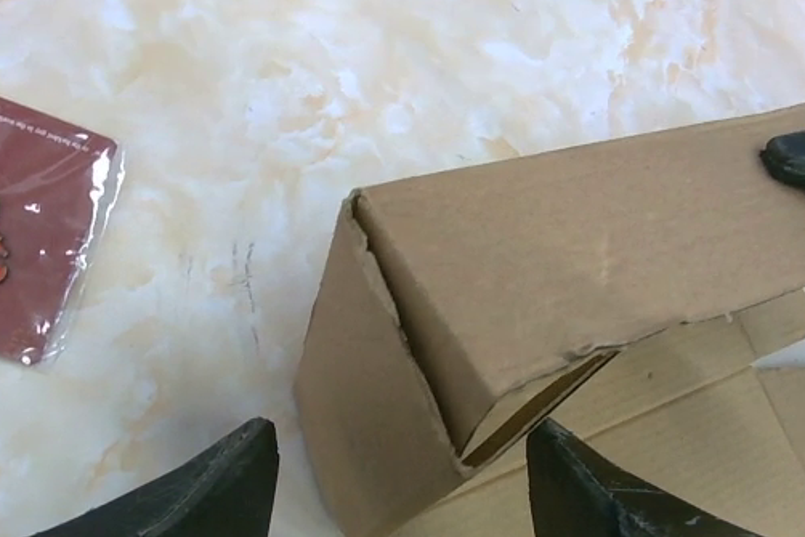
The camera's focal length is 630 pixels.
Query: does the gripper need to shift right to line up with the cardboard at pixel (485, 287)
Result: Yes
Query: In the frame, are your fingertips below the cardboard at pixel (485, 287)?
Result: Yes
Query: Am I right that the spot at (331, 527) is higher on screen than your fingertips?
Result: No
